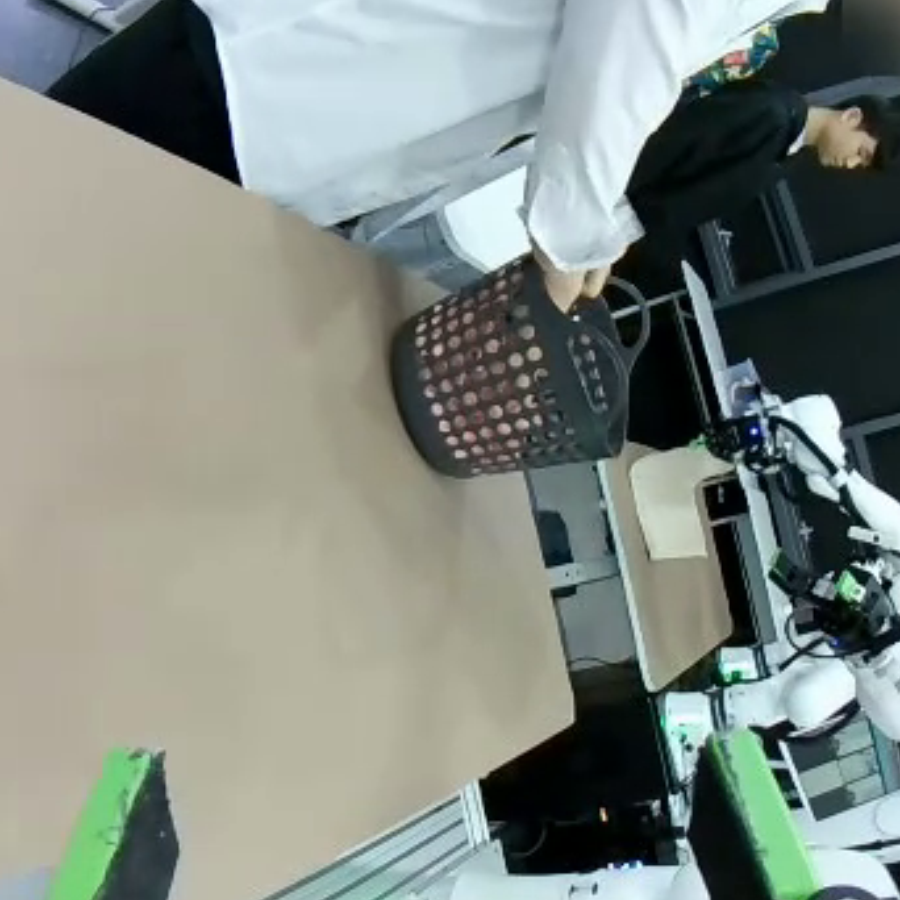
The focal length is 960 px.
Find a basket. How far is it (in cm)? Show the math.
Location: (509, 377)
Opposite edges: (499, 268), (530, 468)
Apparent size = √((530 − 499)² + (468 − 268)²) = 202 px
Actual size ≈ 21.4 cm
Depth = focal length × actual size ÷ apparent size = 960 × 21.4 ÷ 202 = 101.7 cm
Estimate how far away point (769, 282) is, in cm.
453.2
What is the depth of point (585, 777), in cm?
213.5
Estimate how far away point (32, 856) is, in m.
0.476
